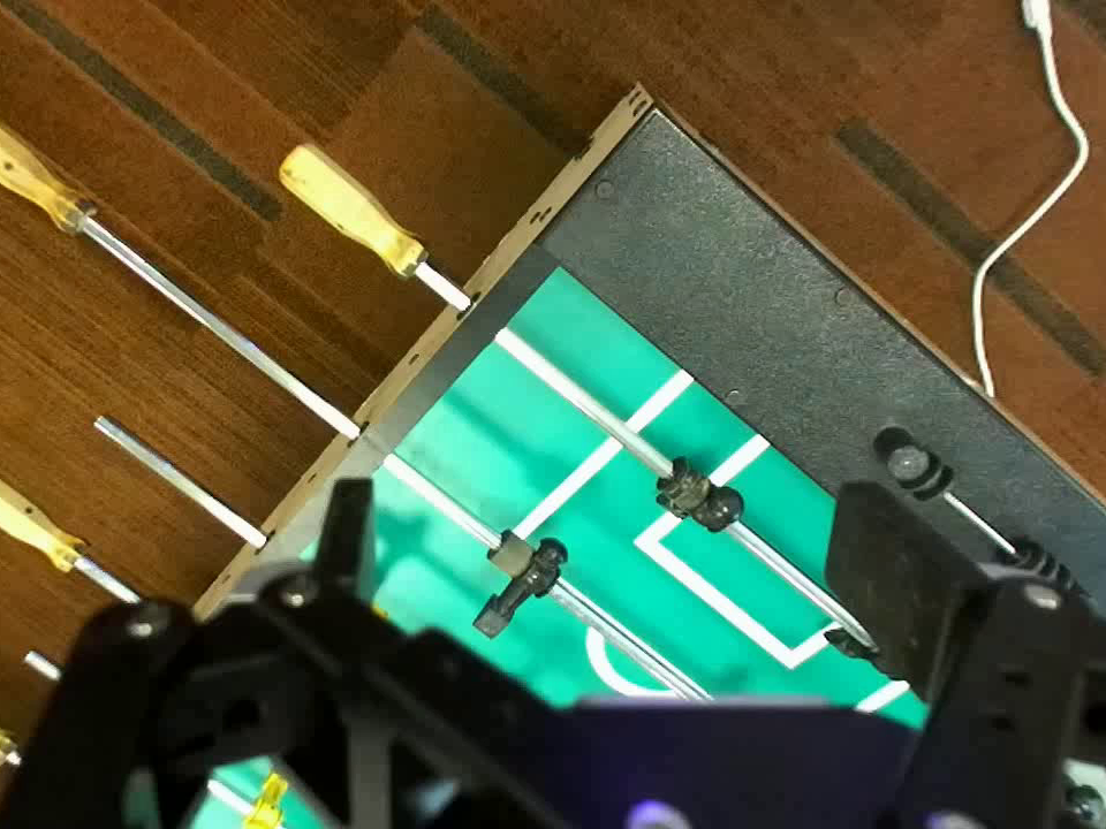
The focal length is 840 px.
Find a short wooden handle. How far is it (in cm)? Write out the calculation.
Pixel: (350, 213)
Edge pixels: (288, 155), (416, 266)
Span in pixels = √((416 - 288)² + (266 - 155)²) = 169 px
Real span ≈ 12.3 cm
Distance from the camera = focal length × real span / span in pixels = 840 × 12.3 / 169 = 61.1 cm
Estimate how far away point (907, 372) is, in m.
0.60
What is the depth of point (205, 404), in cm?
170.7
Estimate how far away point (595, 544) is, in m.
0.79
